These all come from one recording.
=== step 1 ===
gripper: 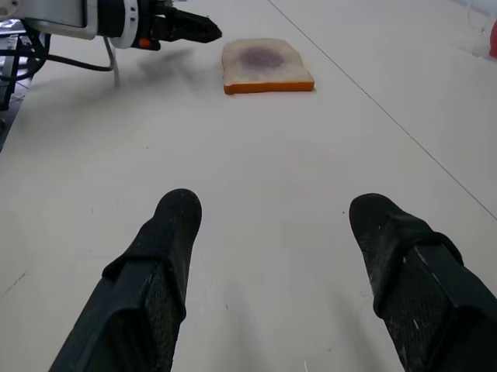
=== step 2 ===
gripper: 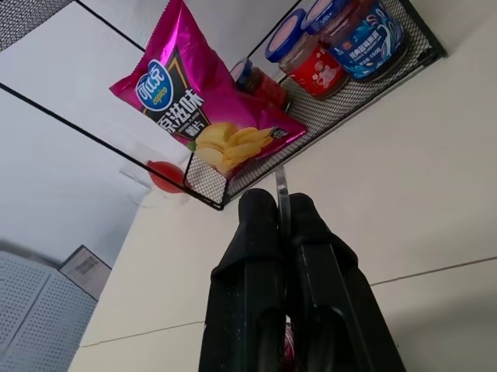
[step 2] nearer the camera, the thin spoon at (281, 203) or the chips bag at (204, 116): The thin spoon.
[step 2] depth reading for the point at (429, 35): 0.23 meters.
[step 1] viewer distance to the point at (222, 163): 0.27 meters.
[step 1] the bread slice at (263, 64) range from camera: 0.39 meters.
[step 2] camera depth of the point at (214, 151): 0.35 meters.
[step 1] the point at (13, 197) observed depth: 0.24 meters.
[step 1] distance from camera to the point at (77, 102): 0.34 meters.
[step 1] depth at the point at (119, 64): 0.40 meters.
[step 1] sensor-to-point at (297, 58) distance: 0.41 meters.
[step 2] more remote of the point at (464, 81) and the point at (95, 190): The point at (95, 190).
